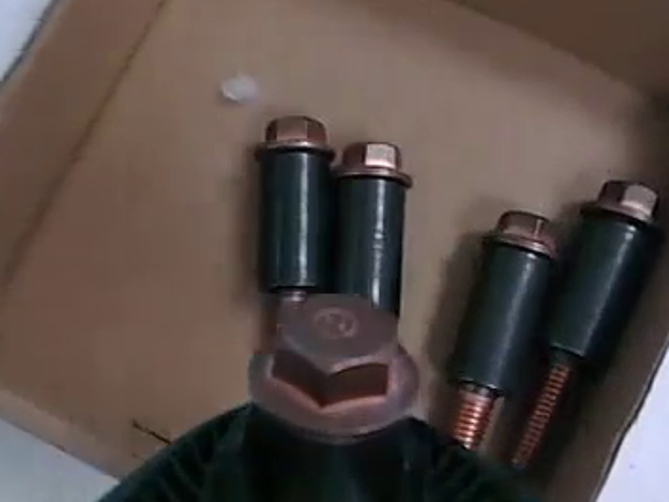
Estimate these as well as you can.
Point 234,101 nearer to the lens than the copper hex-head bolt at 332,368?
no
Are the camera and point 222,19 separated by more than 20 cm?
yes
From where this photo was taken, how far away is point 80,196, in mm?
~251 mm
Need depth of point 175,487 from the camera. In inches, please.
~4.3 in
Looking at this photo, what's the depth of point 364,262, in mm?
~223 mm
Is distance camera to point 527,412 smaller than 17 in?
yes
